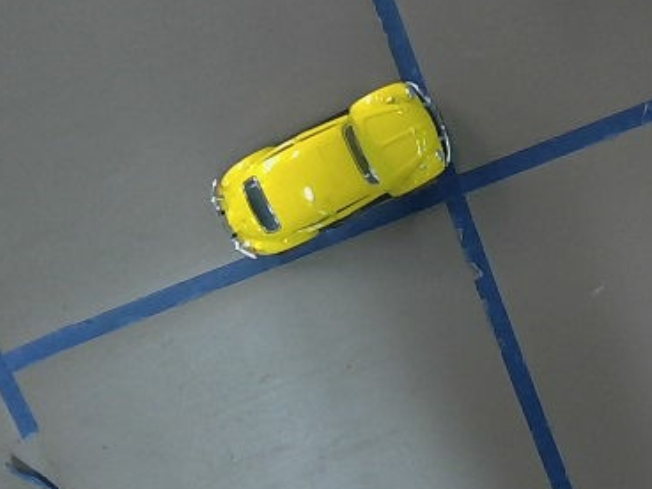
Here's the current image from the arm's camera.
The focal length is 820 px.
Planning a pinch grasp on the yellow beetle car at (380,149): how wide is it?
Approximately 37 millimeters
